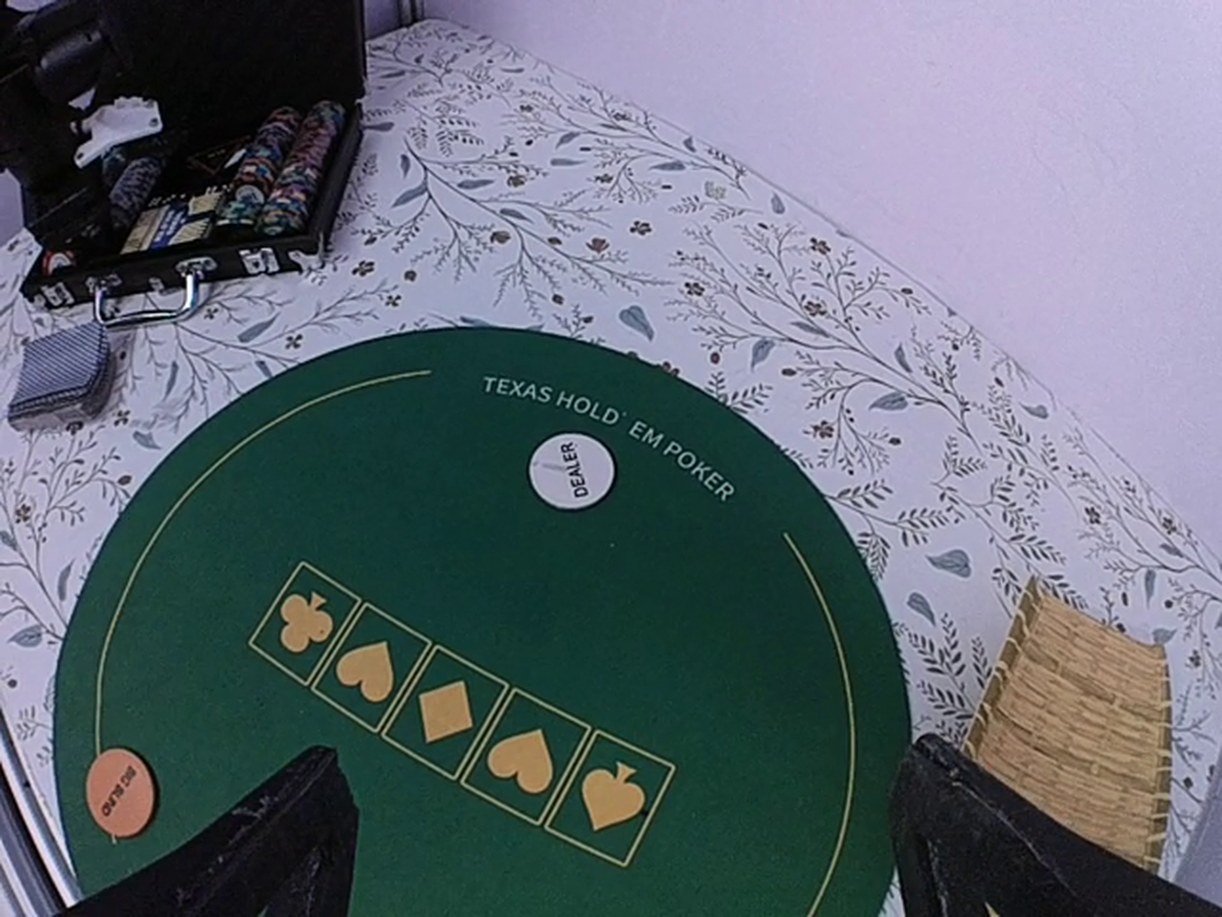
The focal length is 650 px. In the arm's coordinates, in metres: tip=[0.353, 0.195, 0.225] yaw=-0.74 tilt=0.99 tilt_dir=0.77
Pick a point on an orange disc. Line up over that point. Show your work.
Orange disc: at (121, 791)
Where the gripper would land: (585, 805)
Offset right in the image ≈ -0.250 m
Offset up in the image ≈ -0.023 m, after correcting for the viewing angle (in raw pixels, the point is above the landing spot)
Image right, in the arm's axes = (cos(yaw), sin(yaw)) = (cos(-0.74), sin(-0.74)) = (0.738, -0.674)
Image up, in the arm's axes = (-sin(yaw), cos(yaw)) = (0.674, 0.738)
Move = offset right · image right + offset up · image up = -0.250 · (0.738, -0.674) + (-0.023) · (0.674, 0.738) = (-0.200, 0.152) m
Goal = tip + move = (0.353, 0.195) + (-0.200, 0.152) = (0.153, 0.347) m
Distance to move = √((-0.200)² + 0.152²) = 0.251 m
Already lined up (within 0.02 m)? 0.251 ≥ 0.02, so no
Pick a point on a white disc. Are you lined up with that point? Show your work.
White disc: at (569, 467)
Where the gripper would land: (585, 805)
Offset right in the image ≈ -0.008 m
Offset up in the image ≈ 0.182 m
Image right, in the arm's axes = (cos(yaw), sin(yaw)) = (cos(-0.74), sin(-0.74)) = (0.738, -0.674)
Image up, in the arm's axes = (-sin(yaw), cos(yaw)) = (0.674, 0.738)
Move = offset right · image right + offset up · image up = -0.008 · (0.738, -0.674) + 0.182 · (0.674, 0.738) = (0.117, 0.140) m
Goal = tip + move = (0.353, 0.195) + (0.117, 0.140) = (0.470, 0.335) m
Distance to move = √(0.117² + 0.140²) = 0.182 m
Lined up (within 0.02 m)? 0.182 ≥ 0.02, so no
